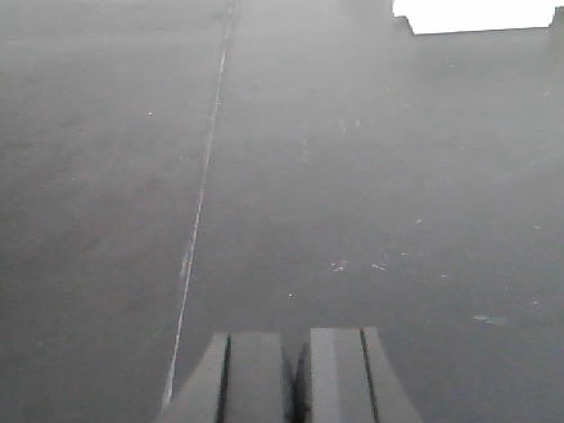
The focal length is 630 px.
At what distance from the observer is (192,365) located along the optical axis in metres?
0.29

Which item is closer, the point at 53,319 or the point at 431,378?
the point at 431,378

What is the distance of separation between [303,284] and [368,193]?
9.2cm

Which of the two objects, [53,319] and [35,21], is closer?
[53,319]

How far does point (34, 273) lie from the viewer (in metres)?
0.35

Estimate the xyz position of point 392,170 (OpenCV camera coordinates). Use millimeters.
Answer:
(72, -27, 414)

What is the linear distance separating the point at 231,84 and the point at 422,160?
191mm

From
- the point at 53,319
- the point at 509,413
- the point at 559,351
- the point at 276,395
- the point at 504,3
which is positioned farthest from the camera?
the point at 504,3

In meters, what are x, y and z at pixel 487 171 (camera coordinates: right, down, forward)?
(0.132, -0.025, 0.406)

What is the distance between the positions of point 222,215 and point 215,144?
3.44 inches

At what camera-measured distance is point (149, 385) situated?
0.28m

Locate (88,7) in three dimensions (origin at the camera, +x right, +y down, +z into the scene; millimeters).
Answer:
(-214, -226, 713)

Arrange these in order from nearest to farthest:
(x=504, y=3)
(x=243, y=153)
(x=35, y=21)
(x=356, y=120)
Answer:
(x=243, y=153)
(x=356, y=120)
(x=504, y=3)
(x=35, y=21)

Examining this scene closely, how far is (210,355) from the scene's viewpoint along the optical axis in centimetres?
10.7

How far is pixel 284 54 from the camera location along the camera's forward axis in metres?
0.58

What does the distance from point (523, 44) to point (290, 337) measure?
0.40 metres

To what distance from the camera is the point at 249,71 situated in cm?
55.7

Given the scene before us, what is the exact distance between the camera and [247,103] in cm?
50.4

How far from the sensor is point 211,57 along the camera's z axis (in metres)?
0.59

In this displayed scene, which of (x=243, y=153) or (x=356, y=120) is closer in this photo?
(x=243, y=153)

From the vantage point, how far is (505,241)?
1.143 feet

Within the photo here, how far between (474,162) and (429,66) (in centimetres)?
15.8

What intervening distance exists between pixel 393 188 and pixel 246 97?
0.569ft
